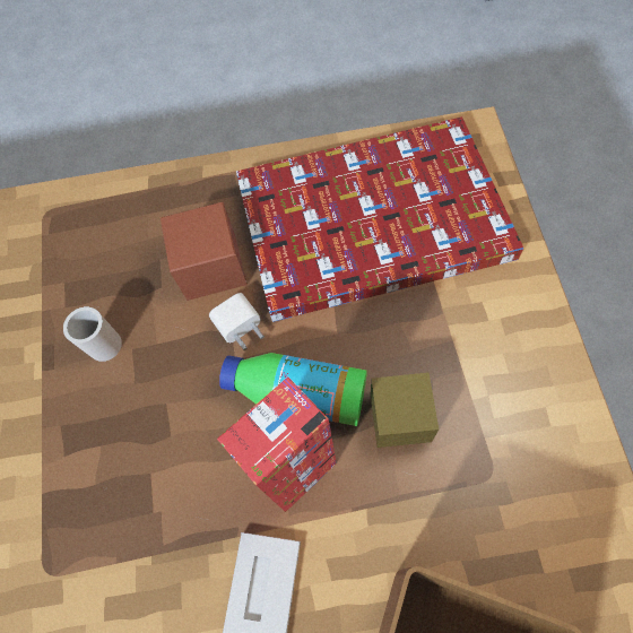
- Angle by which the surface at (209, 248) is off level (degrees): 0
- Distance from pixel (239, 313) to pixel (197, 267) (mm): 57
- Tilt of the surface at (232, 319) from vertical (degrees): 89
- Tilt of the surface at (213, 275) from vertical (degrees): 0
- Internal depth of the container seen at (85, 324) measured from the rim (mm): 45
